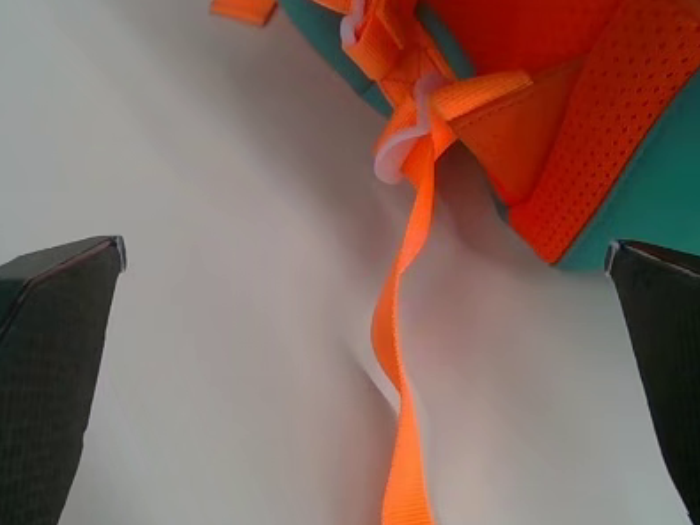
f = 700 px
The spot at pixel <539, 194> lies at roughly 17.8cm from the camera.
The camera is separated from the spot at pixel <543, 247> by 18.3cm.
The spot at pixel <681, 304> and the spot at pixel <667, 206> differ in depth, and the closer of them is the spot at pixel <681, 304>.
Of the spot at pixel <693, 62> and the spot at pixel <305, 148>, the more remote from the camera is the spot at pixel <305, 148>.
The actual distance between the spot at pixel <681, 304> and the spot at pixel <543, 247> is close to 10.0cm.
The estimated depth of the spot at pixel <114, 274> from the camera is 10.0cm.
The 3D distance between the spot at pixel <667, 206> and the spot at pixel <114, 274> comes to 11.9cm.
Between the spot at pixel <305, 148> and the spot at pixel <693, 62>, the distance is 12.3cm.
